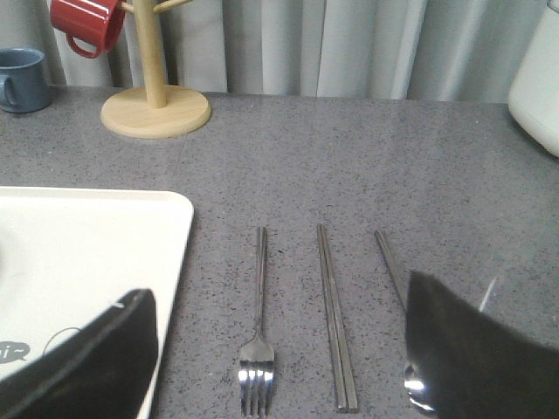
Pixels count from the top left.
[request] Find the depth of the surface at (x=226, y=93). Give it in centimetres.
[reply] The surface at (x=226, y=93) lies at roughly 67.5 cm from the camera.
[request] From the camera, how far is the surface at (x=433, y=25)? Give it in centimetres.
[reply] The surface at (x=433, y=25) is at a depth of 63.8 cm.
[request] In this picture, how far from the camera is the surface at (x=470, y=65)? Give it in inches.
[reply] Measured from the camera, the surface at (x=470, y=65) is 26.2 in away.
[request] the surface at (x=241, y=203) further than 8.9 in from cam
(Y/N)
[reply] Y
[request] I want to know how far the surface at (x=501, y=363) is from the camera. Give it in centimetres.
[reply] In camera coordinates, the surface at (x=501, y=363) has a depth of 7.4 cm.
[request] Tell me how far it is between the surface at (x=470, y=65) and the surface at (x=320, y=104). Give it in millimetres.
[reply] The surface at (x=470, y=65) and the surface at (x=320, y=104) are 238 mm apart.
